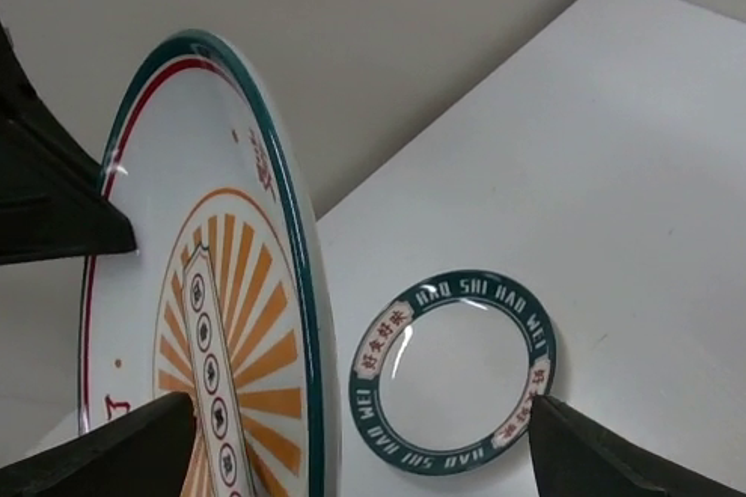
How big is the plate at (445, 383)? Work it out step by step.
Real size ≈ 19.7 cm
Edge pixels: (373, 451), (531, 294)
Size in pixels = √((531 − 373)² + (451 − 294)²) = 223 px
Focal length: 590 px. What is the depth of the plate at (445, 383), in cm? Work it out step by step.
Distance from the camera = focal length × real size ÷ size in pixels = 590 × 19.7 ÷ 223 = 52.1 cm
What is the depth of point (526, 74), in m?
0.681
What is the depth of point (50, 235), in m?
0.229
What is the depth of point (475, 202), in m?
0.629
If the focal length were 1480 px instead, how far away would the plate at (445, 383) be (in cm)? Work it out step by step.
Distance from the camera = focal length × real size ÷ size in pixels = 1480 × 19.7 ÷ 223 = 130.7 cm
